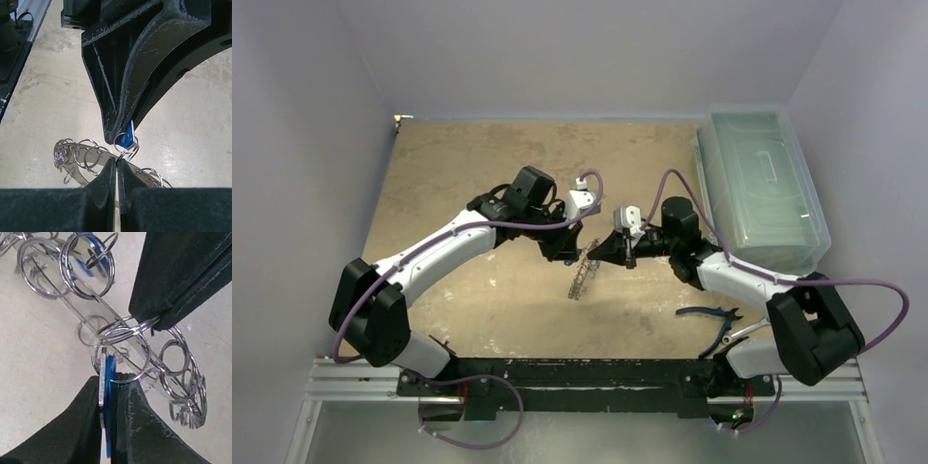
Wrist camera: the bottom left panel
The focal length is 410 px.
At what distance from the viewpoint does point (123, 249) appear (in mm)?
281

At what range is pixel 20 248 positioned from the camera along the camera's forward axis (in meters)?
0.263

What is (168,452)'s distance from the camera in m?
0.084

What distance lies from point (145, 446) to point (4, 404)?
0.206 m

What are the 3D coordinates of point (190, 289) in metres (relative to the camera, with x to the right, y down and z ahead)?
(0.021, -0.017, 0.115)

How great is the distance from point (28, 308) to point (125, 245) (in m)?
0.078

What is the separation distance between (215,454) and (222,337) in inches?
3.59

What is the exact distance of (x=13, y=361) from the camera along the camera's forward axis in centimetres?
27.3

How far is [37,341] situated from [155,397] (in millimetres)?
95

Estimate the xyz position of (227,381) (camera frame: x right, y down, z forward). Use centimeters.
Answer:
(8.7, 2.6, 31.5)

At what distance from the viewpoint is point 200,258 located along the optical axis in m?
0.104

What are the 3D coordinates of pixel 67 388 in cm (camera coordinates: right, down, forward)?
(-3.3, 2.7, 28.4)

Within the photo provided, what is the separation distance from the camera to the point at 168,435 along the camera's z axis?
0.305ft

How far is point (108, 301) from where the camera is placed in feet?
0.932

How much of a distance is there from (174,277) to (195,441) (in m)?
0.226

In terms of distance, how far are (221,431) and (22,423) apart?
0.491 feet

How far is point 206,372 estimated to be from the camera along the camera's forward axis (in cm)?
30.9

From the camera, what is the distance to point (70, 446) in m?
0.086
